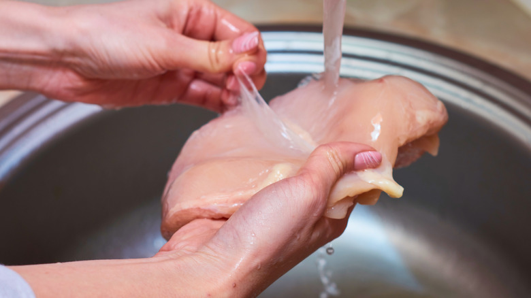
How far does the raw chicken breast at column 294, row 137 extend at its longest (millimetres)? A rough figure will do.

185 millimeters.

